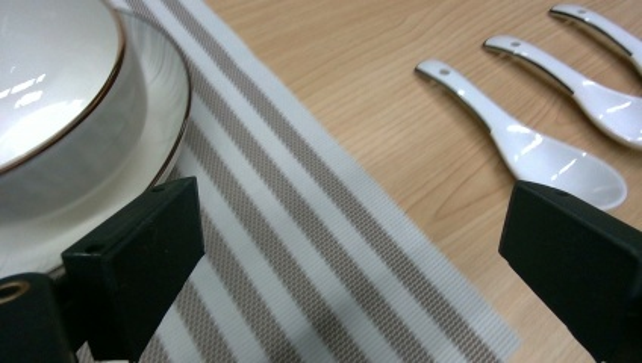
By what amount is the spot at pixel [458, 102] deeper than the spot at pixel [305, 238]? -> 4.3 centimetres.
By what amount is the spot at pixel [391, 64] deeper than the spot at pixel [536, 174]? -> 4.7 centimetres.
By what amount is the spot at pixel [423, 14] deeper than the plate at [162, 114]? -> 7.5 centimetres.
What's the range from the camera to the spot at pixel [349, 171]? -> 18.4 centimetres.
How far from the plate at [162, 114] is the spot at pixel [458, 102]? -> 17.6 centimetres.
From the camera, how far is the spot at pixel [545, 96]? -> 21.3 centimetres.
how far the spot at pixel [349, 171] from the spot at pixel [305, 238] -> 4.5 centimetres.
